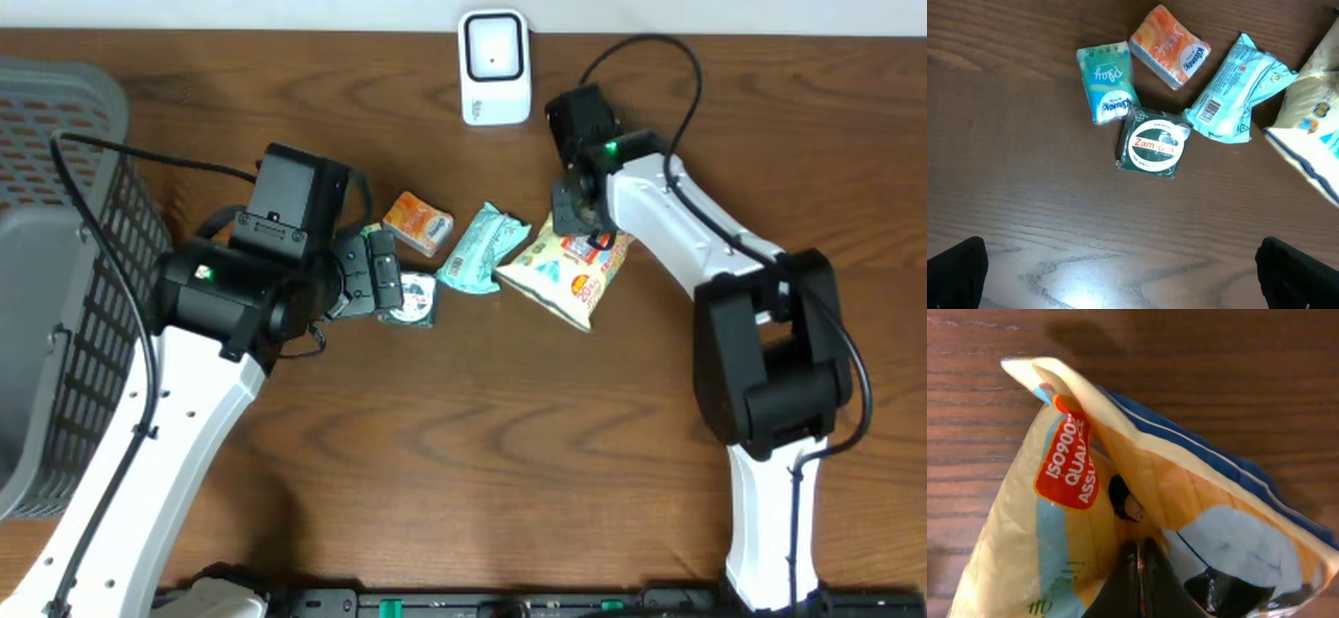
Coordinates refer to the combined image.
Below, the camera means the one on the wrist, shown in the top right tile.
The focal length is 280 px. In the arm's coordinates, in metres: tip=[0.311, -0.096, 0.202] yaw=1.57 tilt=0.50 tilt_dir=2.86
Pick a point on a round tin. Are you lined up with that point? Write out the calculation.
Round tin: at (1154, 146)
Going straight down, the gripper lands at: (1090, 189)
Error right in the image ≈ 0.061 m
Error up in the image ≈ 0.046 m
Image right, in the arm's axes = (cos(yaw), sin(yaw)) = (cos(1.57), sin(1.57)) = (0.001, 1.000)
Image up, in the arm's axes = (-sin(yaw), cos(yaw)) = (-1.000, 0.001)
Move = error right * image right + error up * image up = 0.061 * (0.001, 1.000) + 0.046 * (-1.000, 0.001) = (-0.046, 0.061) m
Target = tip + move = (0.311, -0.096) + (-0.046, 0.061) = (0.265, -0.035) m
Length of the move = sqrt((-0.046)^2 + 0.061^2) = 0.076 m
Lined up (within 0.02 m)? 0.076 >= 0.02, so no
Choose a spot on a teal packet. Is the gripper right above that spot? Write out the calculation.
Teal packet: at (1234, 86)
Going straight down, the gripper lands at: (1090, 189)
Error right in the image ≈ 0.146 m
Error up in the image ≈ 0.111 m
Image right, in the arm's axes = (cos(yaw), sin(yaw)) = (cos(1.57), sin(1.57)) = (0.001, 1.000)
Image up, in the arm's axes = (-sin(yaw), cos(yaw)) = (-1.000, 0.001)
Move = error right * image right + error up * image up = 0.146 * (0.001, 1.000) + 0.111 * (-1.000, 0.001) = (-0.111, 0.146) m
Target = tip + move = (0.311, -0.096) + (-0.111, 0.146) = (0.200, 0.050) m
Length of the move = sqrt((-0.111)^2 + 0.146^2) = 0.183 m
Lined up (within 0.02 m)? 0.183 >= 0.02, so no
